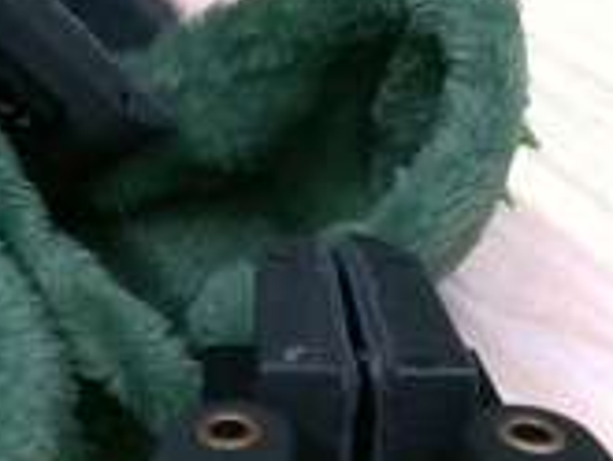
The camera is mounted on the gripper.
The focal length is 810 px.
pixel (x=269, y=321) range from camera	8 cm
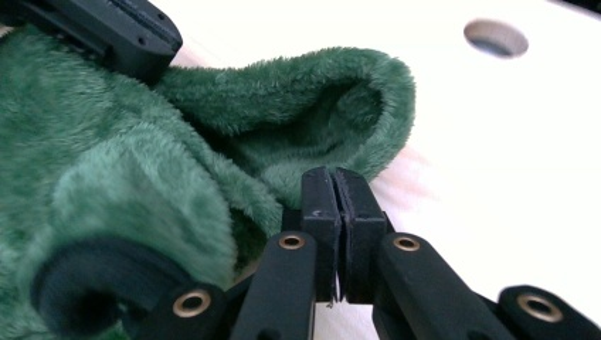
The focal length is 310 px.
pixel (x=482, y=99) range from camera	21 cm
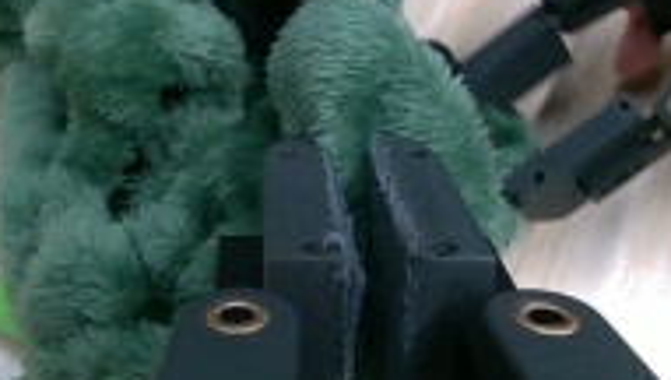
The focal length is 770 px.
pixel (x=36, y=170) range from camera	15 cm
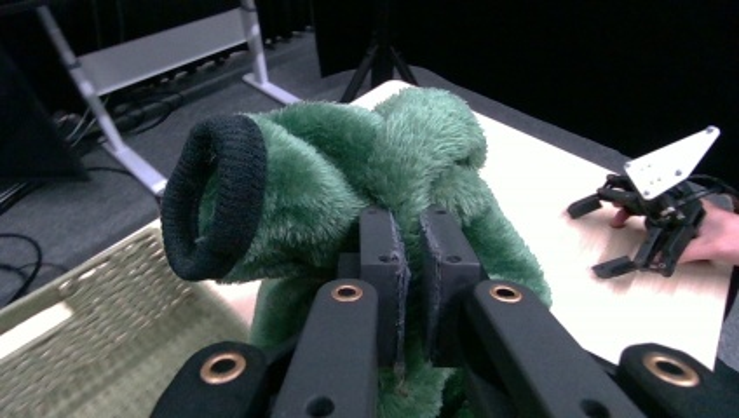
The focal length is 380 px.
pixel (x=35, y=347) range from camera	31 cm
